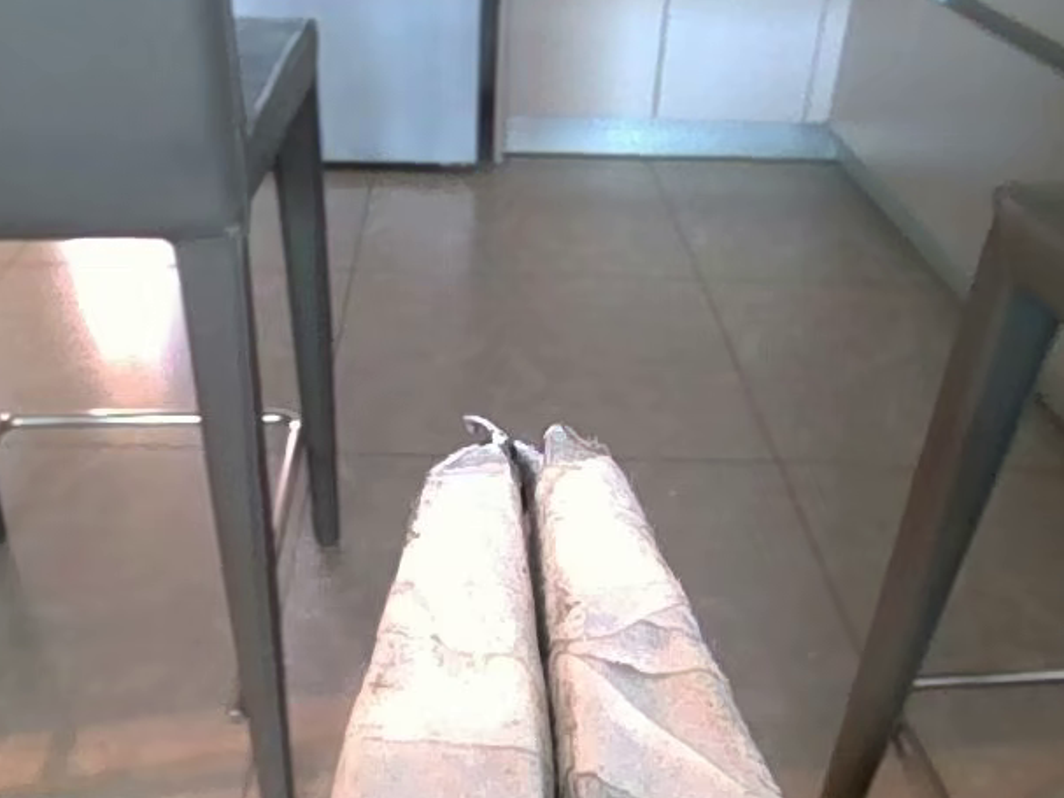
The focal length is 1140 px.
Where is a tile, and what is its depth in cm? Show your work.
Location: (528, 214)
Edge pixels: (369, 216), (672, 218)
Span in the image = sqrt((672 - 369)**2 + (218 - 216)**2) = 303 px
Actual span ~ 59.6 cm
Depth = focal length * actual span / span in the image = 1140 * 59.6 / 303 = 224.2 cm
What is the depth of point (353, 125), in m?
2.423
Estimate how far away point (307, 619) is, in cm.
123.9
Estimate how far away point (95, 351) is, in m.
1.747
